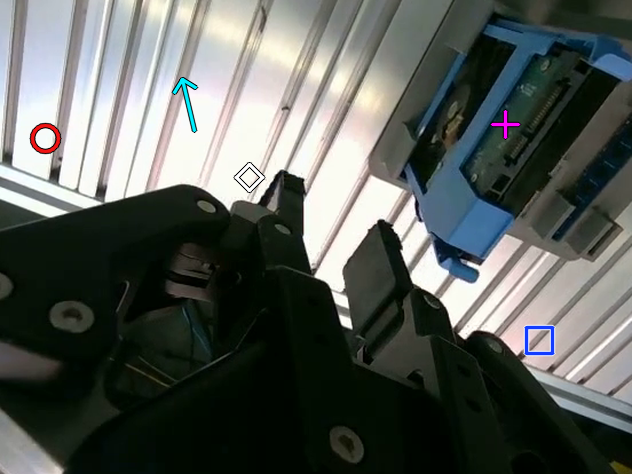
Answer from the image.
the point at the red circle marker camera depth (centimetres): 36
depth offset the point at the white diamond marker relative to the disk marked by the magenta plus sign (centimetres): 16
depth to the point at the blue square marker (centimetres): 46
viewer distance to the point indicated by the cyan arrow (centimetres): 34
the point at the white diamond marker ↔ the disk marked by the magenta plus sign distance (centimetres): 22
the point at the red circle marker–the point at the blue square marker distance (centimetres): 50
